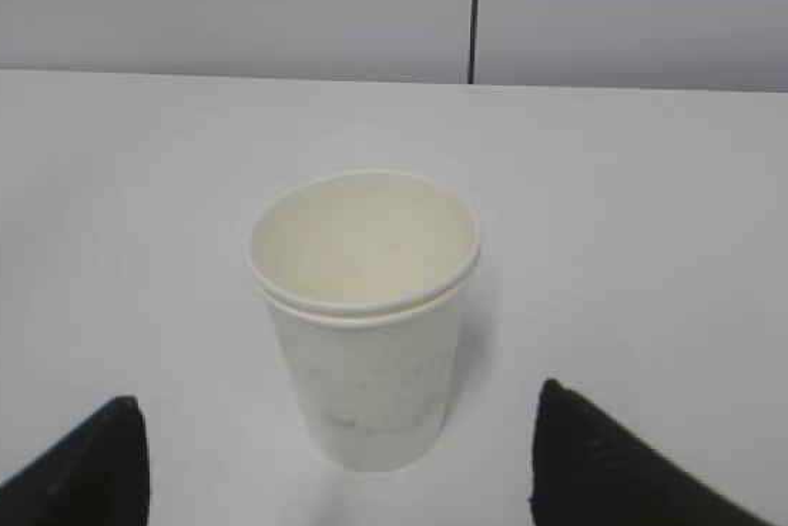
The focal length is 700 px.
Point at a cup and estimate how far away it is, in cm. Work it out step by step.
Pixel: (364, 258)
Opposite edges: (320, 447), (381, 172)
Size in the image = sqrt((381 - 320)^2 + (447 - 172)^2) = 282 px
Actual size ≈ 10.1 cm
Depth = focal length * actual size / size in the image = 700 * 10.1 / 282 = 25.1 cm
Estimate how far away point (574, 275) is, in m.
0.323
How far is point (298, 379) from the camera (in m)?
0.230
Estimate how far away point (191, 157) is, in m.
0.439
